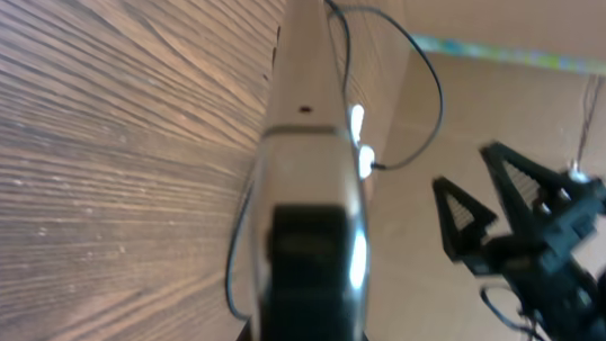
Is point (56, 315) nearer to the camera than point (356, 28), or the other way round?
point (56, 315)
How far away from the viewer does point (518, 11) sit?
0.722 meters
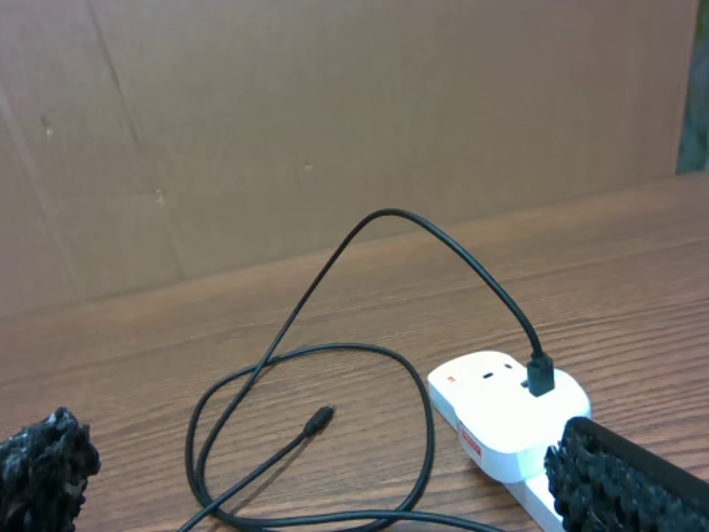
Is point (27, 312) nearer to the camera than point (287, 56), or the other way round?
point (287, 56)
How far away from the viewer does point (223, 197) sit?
0.598 meters
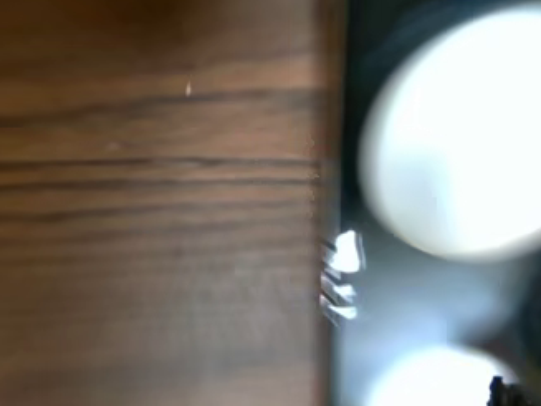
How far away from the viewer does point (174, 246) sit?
0.121 meters
